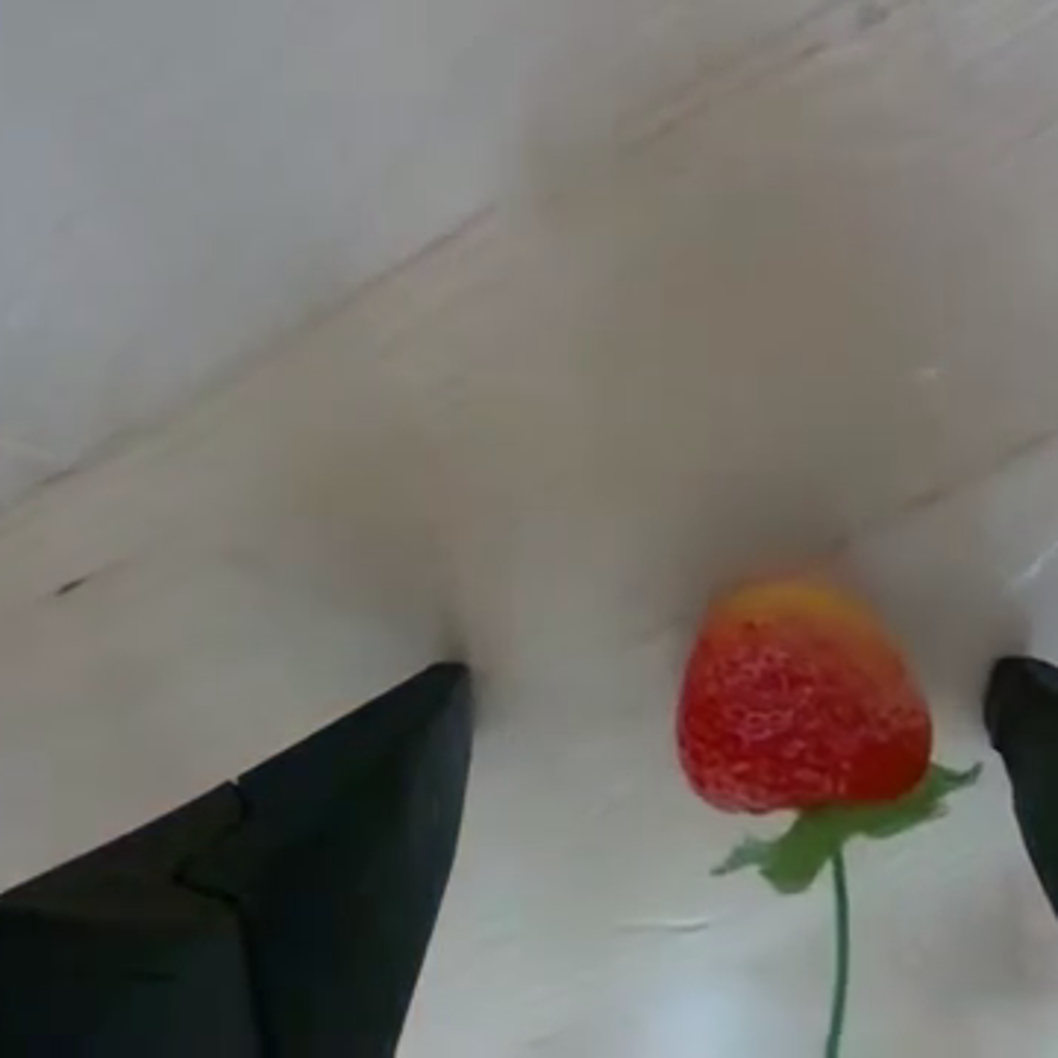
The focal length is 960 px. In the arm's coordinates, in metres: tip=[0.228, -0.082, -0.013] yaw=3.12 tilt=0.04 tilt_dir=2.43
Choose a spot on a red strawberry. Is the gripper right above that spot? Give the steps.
Red strawberry: pixel (806, 700)
Spot straight below the gripper: (710, 704)
Offset right in the picture ≈ 0.007 m
Offset up in the picture ≈ 0.011 m
Picture right, in the arm's axes = (cos(yaw), sin(yaw)) = (cos(3.12), sin(3.12)) = (-1.000, 0.022)
Picture up, in the arm's axes = (-sin(yaw), cos(yaw)) = (-0.022, -1.000)
Move = offset right × picture right + offset up × picture up = 0.007 × (-1.000, 0.022) + 0.011 × (-0.022, -1.000) = (-0.007, -0.011) m
Target = tip + move = (0.228, -0.082) + (-0.007, -0.011) = (0.221, -0.093) m
Length of the move = √((-0.007)² + (-0.011)²) = 0.013 m
Lined up (within 0.02 m)? 0.013 < 0.02, so yes
